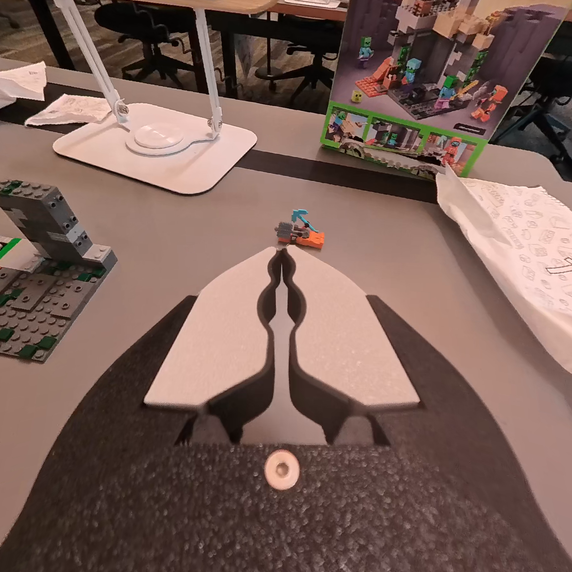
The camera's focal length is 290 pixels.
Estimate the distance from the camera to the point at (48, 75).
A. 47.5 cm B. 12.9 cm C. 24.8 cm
A
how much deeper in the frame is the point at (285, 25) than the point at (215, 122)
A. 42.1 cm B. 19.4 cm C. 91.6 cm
C
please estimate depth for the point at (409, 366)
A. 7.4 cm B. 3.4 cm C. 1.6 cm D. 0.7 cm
A
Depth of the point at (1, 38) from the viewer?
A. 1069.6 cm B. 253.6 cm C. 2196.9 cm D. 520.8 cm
B
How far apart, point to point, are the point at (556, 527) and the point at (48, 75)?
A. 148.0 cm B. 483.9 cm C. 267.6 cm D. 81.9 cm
D
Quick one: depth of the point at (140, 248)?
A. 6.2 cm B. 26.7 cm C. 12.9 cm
B
